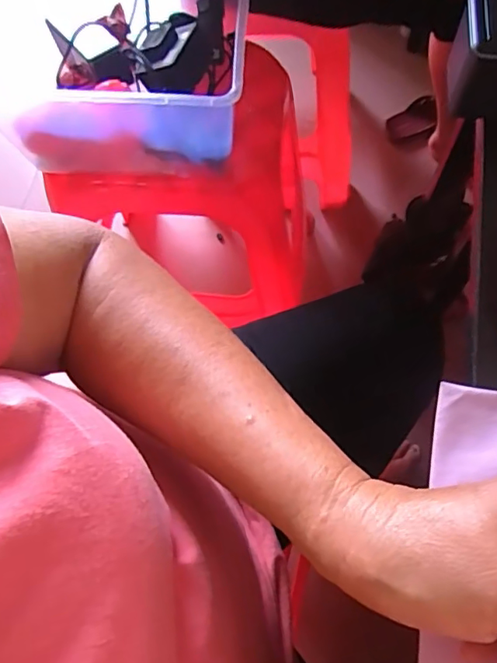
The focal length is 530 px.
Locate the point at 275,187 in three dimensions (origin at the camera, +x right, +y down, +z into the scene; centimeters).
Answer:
(3.8, -18.7, 70.9)

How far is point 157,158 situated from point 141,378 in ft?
1.495

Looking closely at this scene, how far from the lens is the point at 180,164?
67.2 cm

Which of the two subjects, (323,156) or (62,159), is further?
(323,156)

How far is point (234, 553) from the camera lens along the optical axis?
0.319 m

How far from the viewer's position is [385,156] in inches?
51.27

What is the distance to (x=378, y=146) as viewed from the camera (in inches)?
51.62

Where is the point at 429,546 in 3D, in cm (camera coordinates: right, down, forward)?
(6.5, 7.7, 17.8)

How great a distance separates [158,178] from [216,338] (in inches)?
18.54

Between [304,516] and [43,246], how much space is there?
0.597 ft

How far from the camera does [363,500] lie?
0.204 meters

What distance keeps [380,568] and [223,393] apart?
0.106 metres

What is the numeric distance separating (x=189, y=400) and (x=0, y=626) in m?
0.118

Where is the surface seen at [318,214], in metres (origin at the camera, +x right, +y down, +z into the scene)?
(0.163, -0.263, 1.210)

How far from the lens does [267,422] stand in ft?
0.774

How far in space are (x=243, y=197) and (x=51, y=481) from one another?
1.901 ft

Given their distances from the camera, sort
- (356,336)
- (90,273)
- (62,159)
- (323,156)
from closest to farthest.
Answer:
(90,273) < (356,336) < (62,159) < (323,156)

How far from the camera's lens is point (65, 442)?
202 mm

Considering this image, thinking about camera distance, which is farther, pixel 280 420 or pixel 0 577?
pixel 280 420

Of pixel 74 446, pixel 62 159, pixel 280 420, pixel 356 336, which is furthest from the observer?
pixel 62 159

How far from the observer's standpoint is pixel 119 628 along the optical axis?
0.187m

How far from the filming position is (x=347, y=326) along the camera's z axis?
538 mm

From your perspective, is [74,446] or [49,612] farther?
[74,446]
